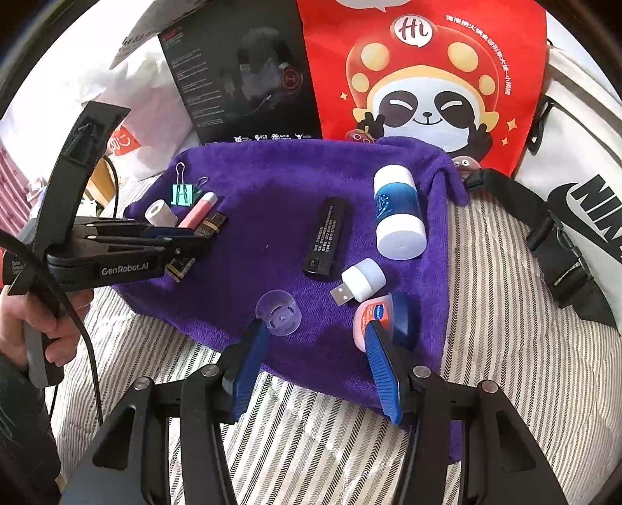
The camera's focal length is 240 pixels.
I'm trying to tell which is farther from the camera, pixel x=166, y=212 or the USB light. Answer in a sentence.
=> In terms of distance to the camera, between pixel x=166, y=212 and the USB light the larger belongs to pixel x=166, y=212.
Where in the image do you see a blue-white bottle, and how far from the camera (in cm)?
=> x=399, y=214, 15.1 cm
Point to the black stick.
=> x=327, y=237
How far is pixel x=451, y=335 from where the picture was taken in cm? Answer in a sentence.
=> Measured from the camera, pixel x=451, y=335 is 14.0 cm away.
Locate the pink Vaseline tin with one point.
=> x=379, y=311
